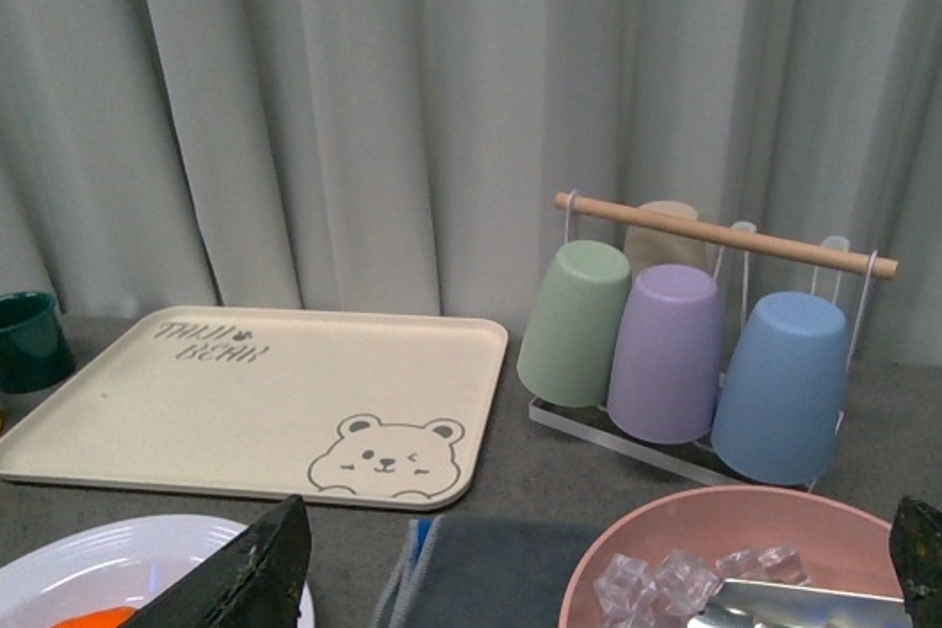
Considering the pink bowl seen at x=714, y=523 and the plate seen at x=125, y=561, the object farther from the gripper's fingertips is the plate.
Toward the wooden handle seen at x=779, y=248, the pink bowl seen at x=714, y=523 must move in the image in this vertical direction: up.
From the camera's view, the hand is located, with respect to the wooden handle seen at x=779, y=248, on the left.
